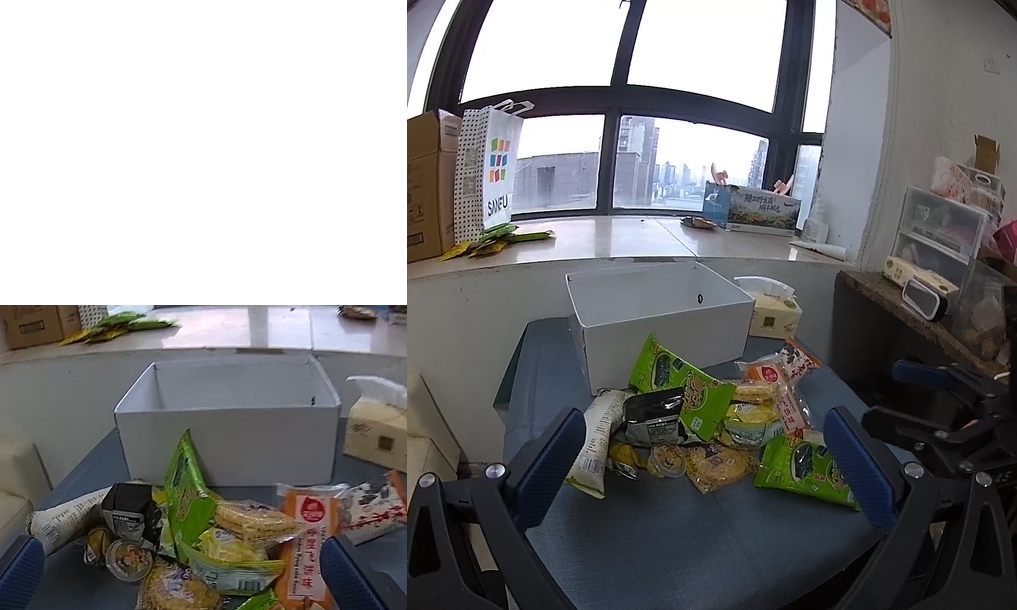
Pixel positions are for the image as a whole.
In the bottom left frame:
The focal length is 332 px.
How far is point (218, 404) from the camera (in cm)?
60.3
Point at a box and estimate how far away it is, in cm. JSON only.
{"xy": [228, 437], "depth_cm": 40.8}
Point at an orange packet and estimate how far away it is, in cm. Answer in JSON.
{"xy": [309, 545], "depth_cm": 29.0}
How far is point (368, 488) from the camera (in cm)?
32.0
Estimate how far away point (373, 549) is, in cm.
31.1
